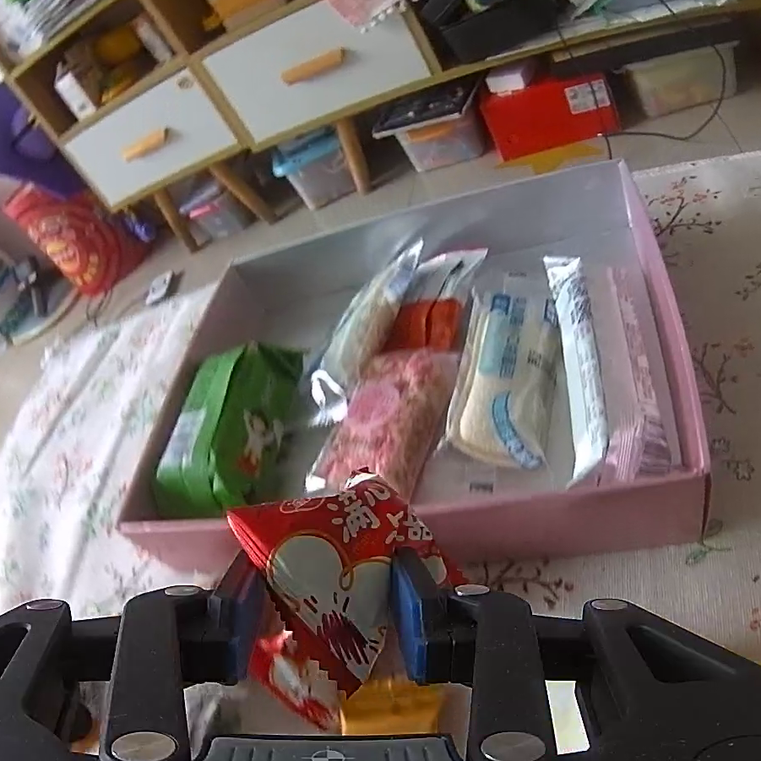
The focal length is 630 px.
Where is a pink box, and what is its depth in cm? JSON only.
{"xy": [288, 295], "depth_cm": 39.2}
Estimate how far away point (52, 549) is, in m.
0.37
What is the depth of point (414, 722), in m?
0.20
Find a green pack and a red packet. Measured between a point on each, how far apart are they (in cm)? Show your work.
Green pack: pixel (223, 448), depth ≈ 28.0 cm
Red packet: pixel (321, 551), depth ≈ 12.5 cm
Gap across the image ≈ 4.8 cm
Depth gap = 28.0 - 12.5 = 15.5 cm
Straight-line distance = √(gap across the image² + depth gap²) = √(4.8² + 15.5²) = 16.2 cm
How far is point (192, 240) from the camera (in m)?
1.35
